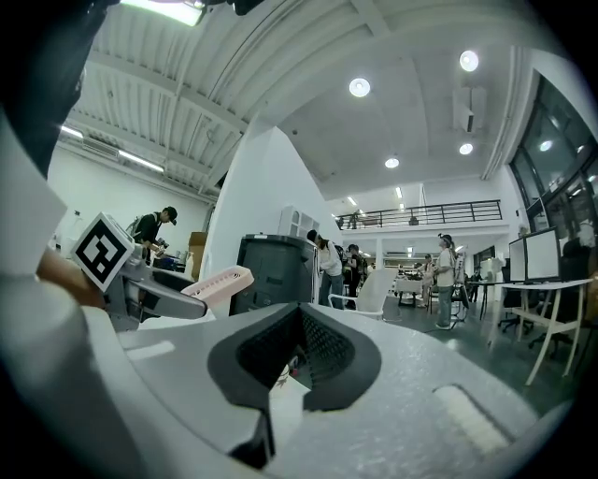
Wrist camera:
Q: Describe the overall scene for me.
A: This is a fisheye view of a large indoor workspace with white walls, a high ceiling and bright lights. A gripper fills the foreground, and people are standing around the room among tables and chairs. A balcony with a dark railing runs along the back, and there are tall windows on the right.
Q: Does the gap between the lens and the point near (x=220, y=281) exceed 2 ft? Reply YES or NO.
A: NO
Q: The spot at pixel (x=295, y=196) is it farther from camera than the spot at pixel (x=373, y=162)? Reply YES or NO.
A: NO
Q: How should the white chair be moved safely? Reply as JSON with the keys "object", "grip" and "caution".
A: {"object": "white chair", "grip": "hold it firmly by the backrest or armrests", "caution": "check that nobody is in the way before moving it"}
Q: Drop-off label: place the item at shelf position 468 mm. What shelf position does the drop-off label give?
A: 468 mm
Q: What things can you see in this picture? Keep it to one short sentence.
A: A gripper, a black and white square marker, a pale pink plastic item, a large dark bin, a white chair, tables, screens and several people.
